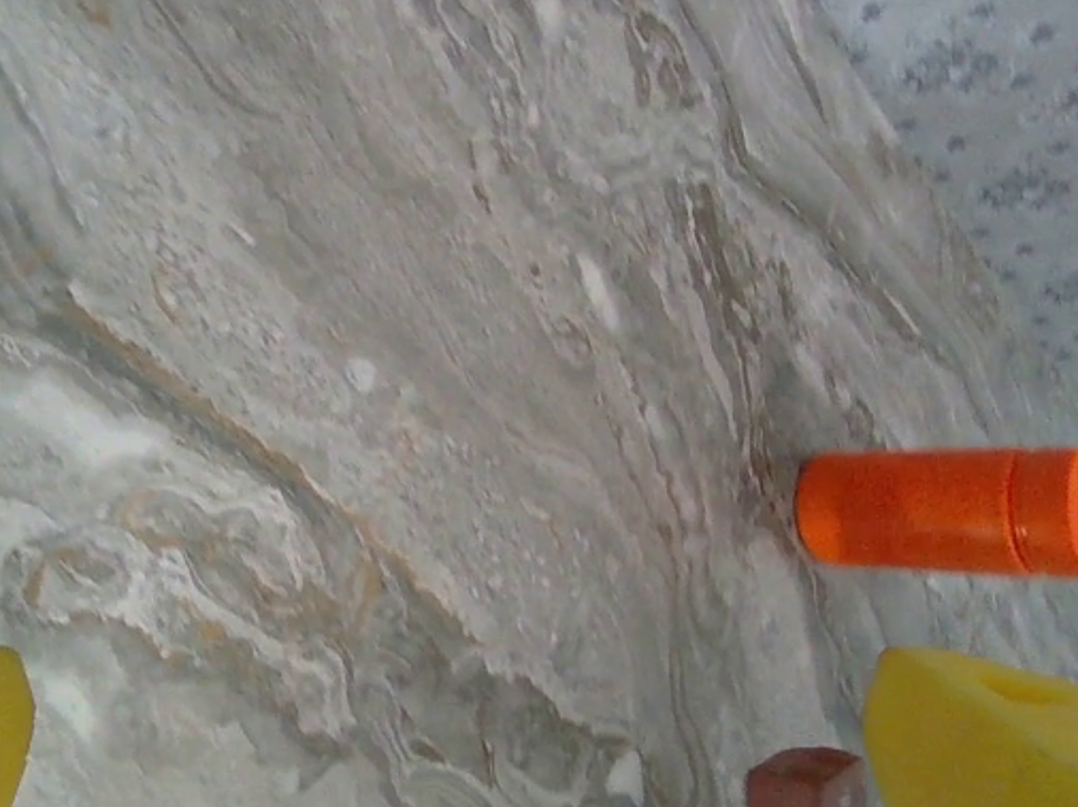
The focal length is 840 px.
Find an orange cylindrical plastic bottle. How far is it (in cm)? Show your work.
Pixel: (985, 512)
Edge pixels: (950, 450), (950, 569)
Span in the image = 569 - 450 = 119 px
True span ~ 4.9 cm
Distance from the camera = focal length * true span / span in the image = 840 * 4.9 / 119 = 34.6 cm
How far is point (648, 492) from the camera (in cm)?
32.7
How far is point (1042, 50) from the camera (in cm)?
45.8
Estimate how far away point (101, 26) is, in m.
0.216
